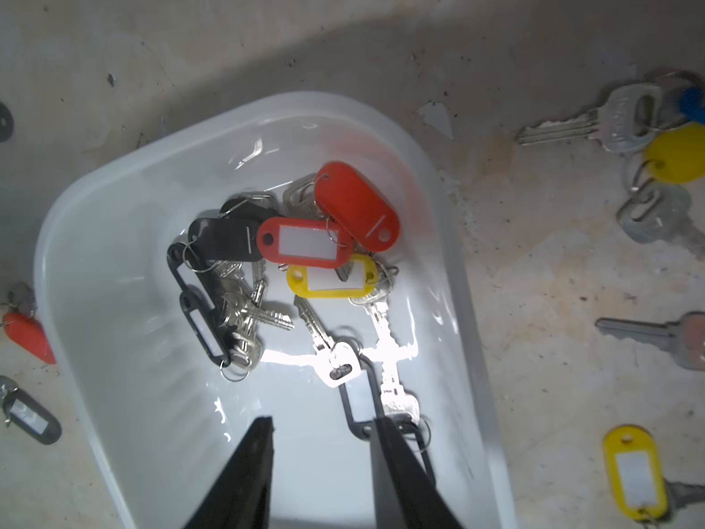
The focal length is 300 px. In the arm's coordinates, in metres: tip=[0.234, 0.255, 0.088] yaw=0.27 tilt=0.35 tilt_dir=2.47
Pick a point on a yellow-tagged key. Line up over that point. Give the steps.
Yellow-tagged key: at (313, 283)
Going straight down, the gripper lands at: (339, 334)
Gap right in the image ≈ -0.014 m
Gap up in the image ≈ 0.028 m
Image right, in the arm's axes = (cos(yaw), sin(yaw)) = (cos(0.27), sin(0.27)) = (0.964, 0.267)
Image up, in the arm's axes = (-sin(yaw), cos(yaw)) = (-0.267, 0.964)
Move = gap right × image right + gap up × image up = -0.014 × (0.964, 0.267) + 0.028 × (-0.267, 0.964) = (-0.021, 0.023) m
Goal = tip + move = (0.234, 0.255) + (-0.021, 0.023) = (0.213, 0.278) m
Distance to move = √((-0.021)² + 0.023²) = 0.031 m
Lined up to begin with (within 0.02 m)? 0.031 ≥ 0.02, so no
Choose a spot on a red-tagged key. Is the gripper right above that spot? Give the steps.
Red-tagged key: at (346, 197)
Going straight down, the gripper lands at: (339, 334)
Gap right in the image ≈ 0.003 m
Gap up in the image ≈ 0.071 m
Image right, in the arm's axes = (cos(yaw), sin(yaw)) = (cos(0.27), sin(0.27)) = (0.964, 0.267)
Image up, in the arm's axes = (-sin(yaw), cos(yaw)) = (-0.267, 0.964)
Move = gap right × image right + gap up × image up = 0.003 × (0.964, 0.267) + 0.071 × (-0.267, 0.964) = (-0.016, 0.069) m
Goal = tip + move = (0.234, 0.255) + (-0.016, 0.069) = (0.218, 0.324) m
Distance to move = √((-0.016)² + 0.069²) = 0.071 m
Lined up (within 0.02 m)? 0.071 ≥ 0.02, so no
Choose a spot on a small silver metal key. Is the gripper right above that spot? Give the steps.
Small silver metal key: at (606, 124)
Going straight down, the gripper lands at: (339, 334)
Gap right in the image ≈ 0.112 m
Gap up in the image ≈ 0.100 m
Image right, in the arm's axes = (cos(yaw), sin(yaw)) = (cos(0.27), sin(0.27)) = (0.964, 0.267)
Image up, in the arm's axes = (-sin(yaw), cos(yaw)) = (-0.267, 0.964)
Move = gap right × image right + gap up × image up = 0.112 × (0.964, 0.267) + 0.100 × (-0.267, 0.964) = (0.081, 0.126) m
Goal = tip + move = (0.234, 0.255) + (0.081, 0.126) = (0.315, 0.381) m
Distance to move = √(0.081² + 0.126²) = 0.150 m
Lined up (within 0.02 m)? 0.150 ≥ 0.02, so no
